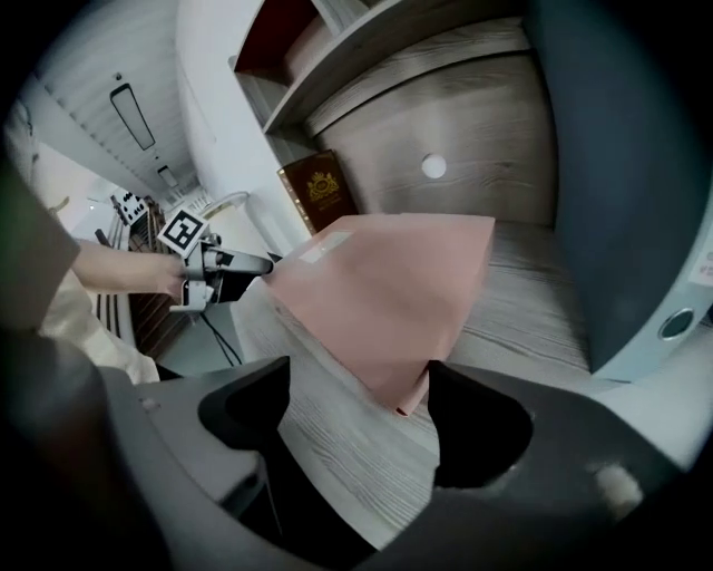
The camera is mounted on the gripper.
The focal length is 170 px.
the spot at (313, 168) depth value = 372 millimeters
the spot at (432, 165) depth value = 276 millimeters
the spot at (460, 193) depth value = 278 millimeters
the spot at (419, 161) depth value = 287 millimeters
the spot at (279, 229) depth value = 1199 millimeters
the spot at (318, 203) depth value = 408 millimeters
